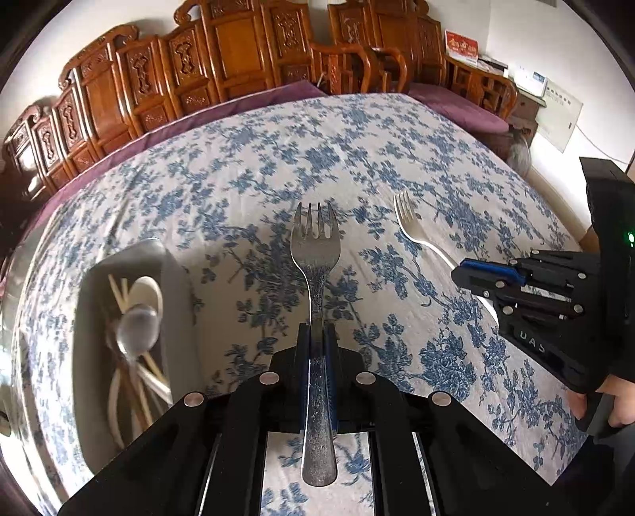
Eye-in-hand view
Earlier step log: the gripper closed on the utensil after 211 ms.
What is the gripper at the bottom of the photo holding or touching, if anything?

A metal fork

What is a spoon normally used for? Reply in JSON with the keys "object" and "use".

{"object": "spoon", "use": "scooping, stirring and eating food"}

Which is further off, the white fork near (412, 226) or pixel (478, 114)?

pixel (478, 114)

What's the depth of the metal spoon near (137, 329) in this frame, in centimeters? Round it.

16 centimeters

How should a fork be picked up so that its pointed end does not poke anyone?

Grasp it by the handle and keep the tines pointed away from people.

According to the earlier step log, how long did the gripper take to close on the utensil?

The gripper took 211 ms to close on the utensil.

